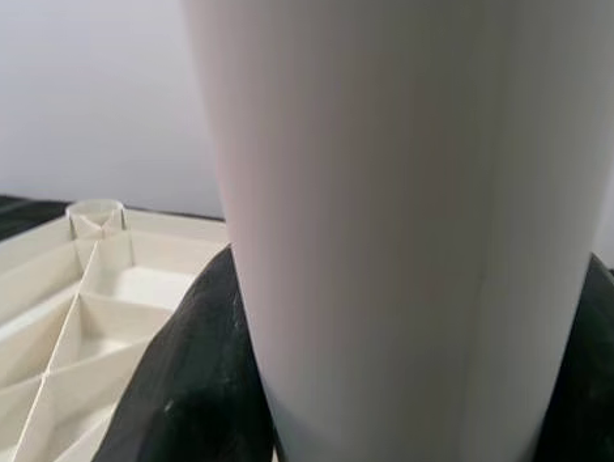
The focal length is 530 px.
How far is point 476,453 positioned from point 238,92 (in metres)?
0.047

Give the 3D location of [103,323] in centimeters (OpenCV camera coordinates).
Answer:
(-13.3, 6.1, 35.7)

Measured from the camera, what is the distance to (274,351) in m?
0.059

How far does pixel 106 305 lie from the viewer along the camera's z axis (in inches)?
14.07

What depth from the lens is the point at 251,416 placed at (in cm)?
6.2

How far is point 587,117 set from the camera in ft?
0.157

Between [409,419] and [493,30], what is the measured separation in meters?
0.040

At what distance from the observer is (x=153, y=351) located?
6.4cm

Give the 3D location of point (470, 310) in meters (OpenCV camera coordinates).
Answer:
(0.018, 0.009, 0.056)

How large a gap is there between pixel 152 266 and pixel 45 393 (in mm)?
190

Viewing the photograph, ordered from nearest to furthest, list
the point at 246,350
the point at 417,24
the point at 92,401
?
the point at 417,24
the point at 246,350
the point at 92,401

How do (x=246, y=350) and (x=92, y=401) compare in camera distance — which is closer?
(x=246, y=350)

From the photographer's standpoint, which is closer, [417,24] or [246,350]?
[417,24]

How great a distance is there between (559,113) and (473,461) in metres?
0.039

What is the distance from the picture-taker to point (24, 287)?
1.367 feet

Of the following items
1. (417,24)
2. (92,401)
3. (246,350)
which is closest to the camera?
(417,24)

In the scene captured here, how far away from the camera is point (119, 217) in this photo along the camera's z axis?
0.512 metres

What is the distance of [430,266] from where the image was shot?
54 mm

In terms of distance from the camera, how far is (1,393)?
10.72 inches

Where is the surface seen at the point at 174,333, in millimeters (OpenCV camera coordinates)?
(-16, 12, 64)

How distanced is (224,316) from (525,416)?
0.121 ft

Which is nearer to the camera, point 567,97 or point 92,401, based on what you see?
point 567,97

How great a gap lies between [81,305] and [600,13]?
371 millimetres
